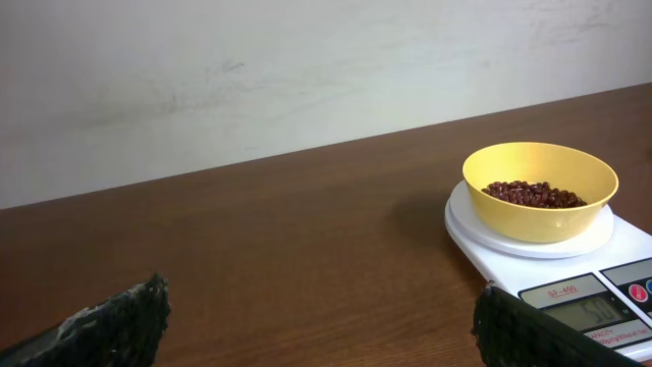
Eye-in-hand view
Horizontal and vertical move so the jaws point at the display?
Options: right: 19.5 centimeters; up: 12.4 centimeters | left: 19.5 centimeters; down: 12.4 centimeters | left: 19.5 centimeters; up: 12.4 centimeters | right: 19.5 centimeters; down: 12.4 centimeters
right: 19.5 centimeters; down: 12.4 centimeters
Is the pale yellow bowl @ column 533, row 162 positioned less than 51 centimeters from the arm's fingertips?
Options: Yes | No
Yes
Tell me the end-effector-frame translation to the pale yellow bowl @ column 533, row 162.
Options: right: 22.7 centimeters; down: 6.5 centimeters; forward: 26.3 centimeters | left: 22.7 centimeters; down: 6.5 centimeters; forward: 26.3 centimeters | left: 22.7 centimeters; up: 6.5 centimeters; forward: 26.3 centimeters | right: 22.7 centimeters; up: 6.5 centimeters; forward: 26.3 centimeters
right: 22.7 centimeters; down: 6.5 centimeters; forward: 26.3 centimeters
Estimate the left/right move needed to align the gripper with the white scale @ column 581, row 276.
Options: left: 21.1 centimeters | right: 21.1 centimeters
right: 21.1 centimeters
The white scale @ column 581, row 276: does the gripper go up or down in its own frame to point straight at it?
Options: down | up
down
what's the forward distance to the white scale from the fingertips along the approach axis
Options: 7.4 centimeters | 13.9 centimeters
13.9 centimeters
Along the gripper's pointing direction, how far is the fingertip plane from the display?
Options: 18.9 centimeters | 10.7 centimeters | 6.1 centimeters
10.7 centimeters
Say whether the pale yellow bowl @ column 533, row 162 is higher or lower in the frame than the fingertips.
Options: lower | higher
higher
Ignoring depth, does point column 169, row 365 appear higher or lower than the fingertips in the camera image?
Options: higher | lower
lower
